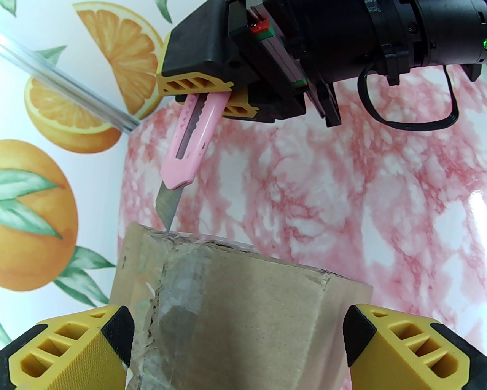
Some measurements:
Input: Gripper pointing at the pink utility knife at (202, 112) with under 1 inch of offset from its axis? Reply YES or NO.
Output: NO
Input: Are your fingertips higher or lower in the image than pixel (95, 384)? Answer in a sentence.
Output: In the image, the fingertips appear higher than pixel (95, 384).
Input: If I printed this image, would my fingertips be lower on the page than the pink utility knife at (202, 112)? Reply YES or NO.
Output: YES.
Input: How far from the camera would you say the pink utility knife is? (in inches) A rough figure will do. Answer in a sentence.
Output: From where the picture was taken, the pink utility knife is about 5 inches away.
